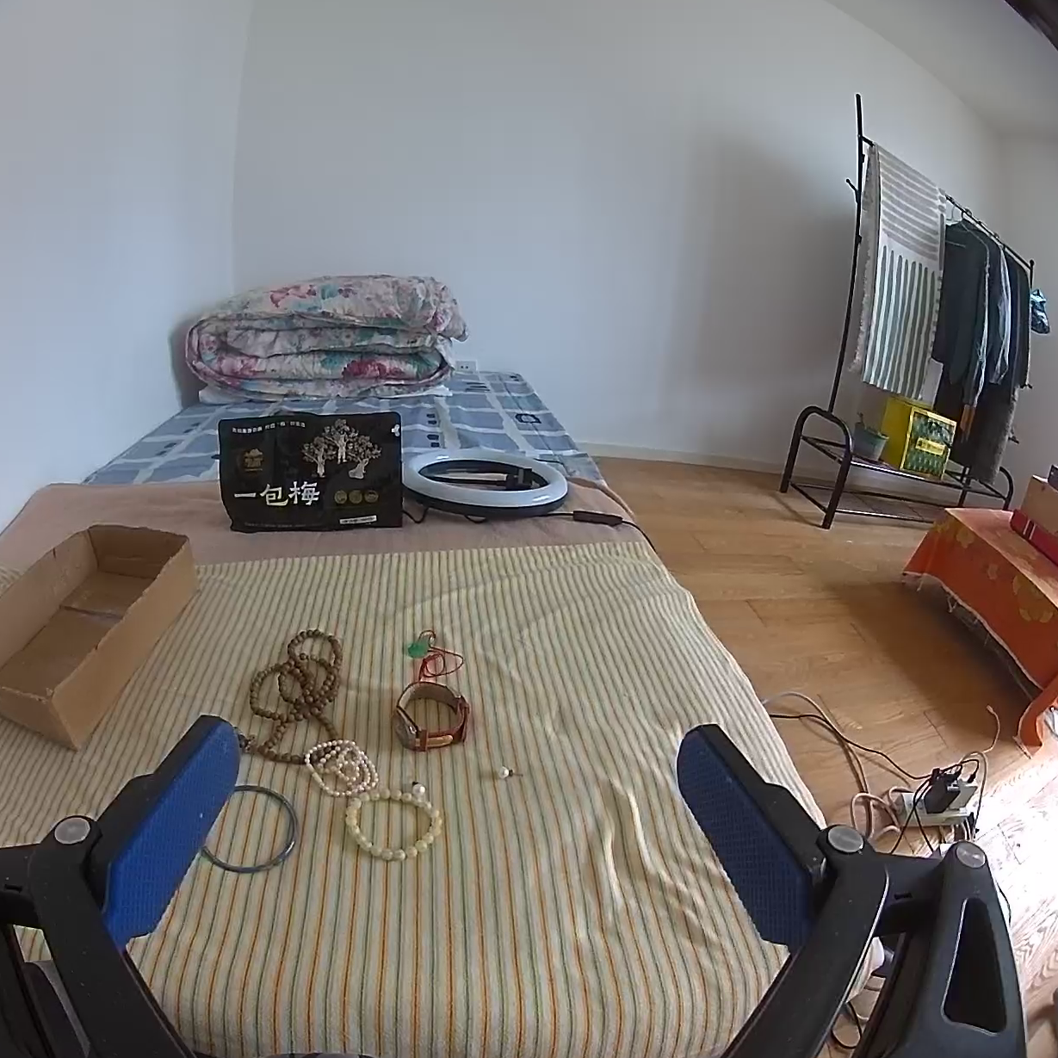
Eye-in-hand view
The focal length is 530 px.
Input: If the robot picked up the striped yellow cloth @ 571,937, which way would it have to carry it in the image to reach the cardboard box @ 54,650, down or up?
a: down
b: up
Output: b: up
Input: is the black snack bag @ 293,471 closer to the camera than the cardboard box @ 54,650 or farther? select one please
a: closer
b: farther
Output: b: farther
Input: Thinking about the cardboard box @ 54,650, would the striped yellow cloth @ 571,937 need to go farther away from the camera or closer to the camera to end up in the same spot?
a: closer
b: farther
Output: b: farther
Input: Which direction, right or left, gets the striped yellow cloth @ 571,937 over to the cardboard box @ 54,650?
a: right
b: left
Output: b: left
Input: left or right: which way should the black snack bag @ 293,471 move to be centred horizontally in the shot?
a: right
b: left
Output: a: right
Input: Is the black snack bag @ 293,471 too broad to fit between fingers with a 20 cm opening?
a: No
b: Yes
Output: a: No
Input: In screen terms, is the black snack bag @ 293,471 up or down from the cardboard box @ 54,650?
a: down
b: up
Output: b: up
